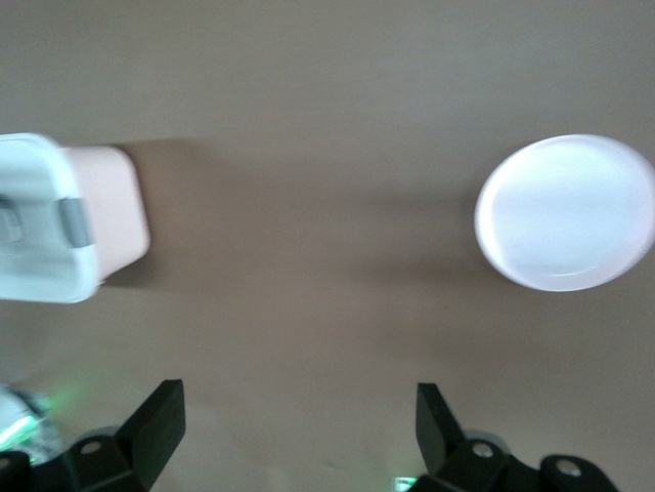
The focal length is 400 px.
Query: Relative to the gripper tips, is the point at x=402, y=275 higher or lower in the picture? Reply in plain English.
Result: The point at x=402, y=275 is higher in the picture.
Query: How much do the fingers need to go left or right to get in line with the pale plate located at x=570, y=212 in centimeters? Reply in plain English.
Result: Taken left-right from the claw, the pale plate located at x=570, y=212 is located 29.8 centimetres right.
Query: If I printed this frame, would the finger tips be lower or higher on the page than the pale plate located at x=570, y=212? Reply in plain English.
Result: The finger tips are lower in the frame.
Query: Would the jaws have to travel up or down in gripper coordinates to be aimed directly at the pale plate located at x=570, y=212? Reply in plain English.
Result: To aim directly at the pale plate located at x=570, y=212, the end effector must shift, in its own frame, up.
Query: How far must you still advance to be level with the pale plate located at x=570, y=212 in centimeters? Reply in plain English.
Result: Along the tool axis, the pale plate located at x=570, y=212 sits beyond the tool tip by 30.8 centimetres.
